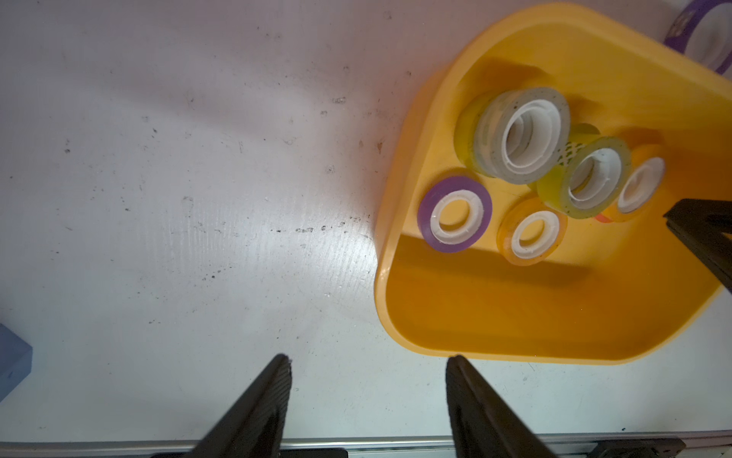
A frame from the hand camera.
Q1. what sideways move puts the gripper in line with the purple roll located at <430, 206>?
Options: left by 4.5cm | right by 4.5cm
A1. right by 4.5cm

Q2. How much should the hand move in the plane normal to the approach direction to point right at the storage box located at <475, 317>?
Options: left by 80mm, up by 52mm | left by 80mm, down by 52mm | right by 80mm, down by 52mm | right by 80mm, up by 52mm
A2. right by 80mm, down by 52mm

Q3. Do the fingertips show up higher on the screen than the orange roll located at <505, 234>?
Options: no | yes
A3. no

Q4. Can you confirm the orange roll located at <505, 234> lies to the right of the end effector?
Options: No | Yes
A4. Yes

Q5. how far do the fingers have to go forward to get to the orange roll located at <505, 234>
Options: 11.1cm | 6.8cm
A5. 11.1cm

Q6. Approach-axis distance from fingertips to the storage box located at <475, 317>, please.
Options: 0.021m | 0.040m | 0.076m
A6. 0.076m

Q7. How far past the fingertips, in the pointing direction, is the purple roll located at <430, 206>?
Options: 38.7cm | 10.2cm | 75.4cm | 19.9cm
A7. 10.2cm

